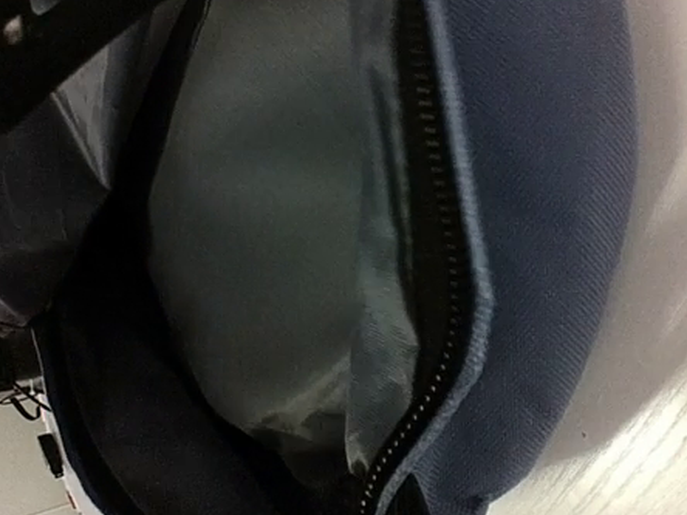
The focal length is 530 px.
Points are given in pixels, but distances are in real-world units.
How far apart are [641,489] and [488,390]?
5.5 cm

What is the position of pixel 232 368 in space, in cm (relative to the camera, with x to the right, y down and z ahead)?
(-4.6, 4.6, 21.4)

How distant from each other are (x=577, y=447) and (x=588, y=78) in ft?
0.324

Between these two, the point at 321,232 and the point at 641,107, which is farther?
the point at 321,232

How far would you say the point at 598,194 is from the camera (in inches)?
4.11

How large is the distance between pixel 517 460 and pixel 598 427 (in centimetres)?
2.4

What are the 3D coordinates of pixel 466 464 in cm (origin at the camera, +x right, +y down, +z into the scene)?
(3.0, 5.3, 12.5)

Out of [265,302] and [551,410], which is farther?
[265,302]

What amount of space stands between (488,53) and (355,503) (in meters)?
0.087

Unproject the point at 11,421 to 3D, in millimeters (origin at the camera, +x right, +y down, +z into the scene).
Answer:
(-1118, 559, 1507)

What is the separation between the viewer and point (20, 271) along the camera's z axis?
0.211 metres

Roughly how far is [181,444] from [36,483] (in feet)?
6.057

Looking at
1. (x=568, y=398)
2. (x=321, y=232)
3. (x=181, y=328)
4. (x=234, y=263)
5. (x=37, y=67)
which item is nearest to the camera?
(x=37, y=67)

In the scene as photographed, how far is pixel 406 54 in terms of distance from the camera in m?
0.097

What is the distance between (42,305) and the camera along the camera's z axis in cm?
23.0

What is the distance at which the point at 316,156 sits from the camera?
15.6cm

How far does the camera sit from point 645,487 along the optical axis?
0.118 metres

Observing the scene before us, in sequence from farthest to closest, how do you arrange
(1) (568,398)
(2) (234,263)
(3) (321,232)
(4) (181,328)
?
(4) (181,328), (2) (234,263), (3) (321,232), (1) (568,398)

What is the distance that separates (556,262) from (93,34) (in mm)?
115

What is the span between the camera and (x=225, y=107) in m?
0.181

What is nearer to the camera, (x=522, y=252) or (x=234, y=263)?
(x=522, y=252)

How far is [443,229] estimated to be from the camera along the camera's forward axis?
0.101 metres

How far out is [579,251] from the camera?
0.109m
